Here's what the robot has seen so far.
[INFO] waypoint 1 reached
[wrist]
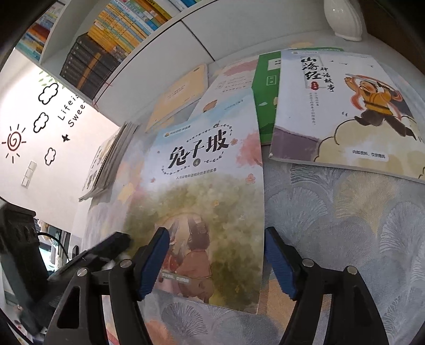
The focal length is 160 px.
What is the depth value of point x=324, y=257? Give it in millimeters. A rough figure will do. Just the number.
85

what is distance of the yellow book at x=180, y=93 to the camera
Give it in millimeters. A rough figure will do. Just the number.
324

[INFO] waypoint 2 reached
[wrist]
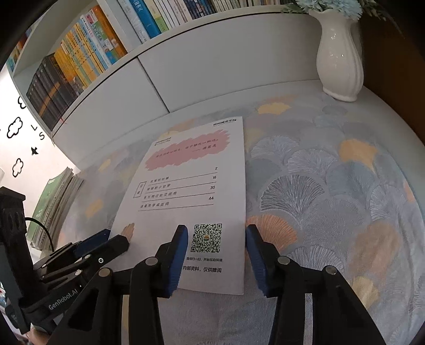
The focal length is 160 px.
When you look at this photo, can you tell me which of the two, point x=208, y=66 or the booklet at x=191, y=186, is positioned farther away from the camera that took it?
point x=208, y=66

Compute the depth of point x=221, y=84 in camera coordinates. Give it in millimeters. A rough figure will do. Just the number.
304

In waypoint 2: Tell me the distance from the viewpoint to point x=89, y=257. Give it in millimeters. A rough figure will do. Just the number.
101

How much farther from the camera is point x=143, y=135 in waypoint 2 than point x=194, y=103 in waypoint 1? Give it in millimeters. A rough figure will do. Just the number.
57

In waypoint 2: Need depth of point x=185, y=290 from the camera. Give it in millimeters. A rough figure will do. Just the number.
109

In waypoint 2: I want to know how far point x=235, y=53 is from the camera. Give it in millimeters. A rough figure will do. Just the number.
244

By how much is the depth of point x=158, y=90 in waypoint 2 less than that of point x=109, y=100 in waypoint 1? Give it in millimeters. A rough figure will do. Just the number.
151

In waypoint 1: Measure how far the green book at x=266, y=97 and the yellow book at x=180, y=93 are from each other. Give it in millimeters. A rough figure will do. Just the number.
242

